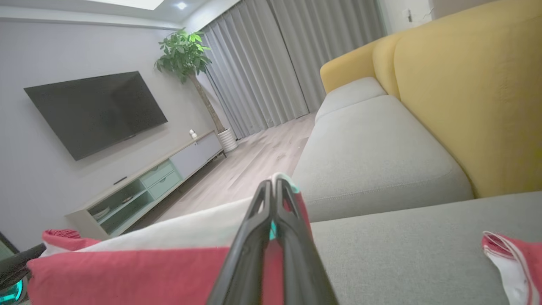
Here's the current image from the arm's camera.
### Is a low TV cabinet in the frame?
Yep

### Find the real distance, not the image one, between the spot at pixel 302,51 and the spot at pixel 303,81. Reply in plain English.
About 0.48 m apart.

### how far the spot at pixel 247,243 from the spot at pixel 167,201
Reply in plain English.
~2.89 m

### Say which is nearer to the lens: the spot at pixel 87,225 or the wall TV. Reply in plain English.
It's the spot at pixel 87,225.

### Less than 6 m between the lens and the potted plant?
Yep

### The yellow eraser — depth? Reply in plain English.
The camera can't see the yellow eraser from here.

